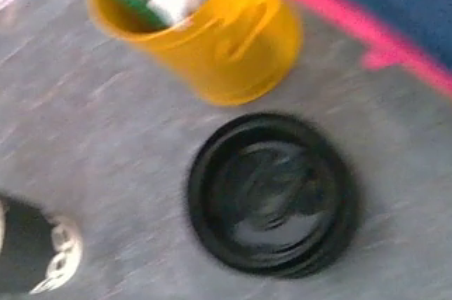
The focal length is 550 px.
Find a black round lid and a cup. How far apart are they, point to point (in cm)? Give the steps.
Black round lid: at (274, 199), depth ≈ 30.6 cm
Cup: at (236, 46), depth ≈ 31.8 cm
Difference across the image ≈ 9.0 cm
Depth difference = 31.8 - 30.6 = 1.2 cm
Straight-line distance = √(difference across the image² + depth difference²) = √(9.0² + 1.2²) = 9.1 cm
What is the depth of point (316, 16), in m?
0.374
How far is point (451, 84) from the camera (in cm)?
26.0
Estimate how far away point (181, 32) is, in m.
0.297
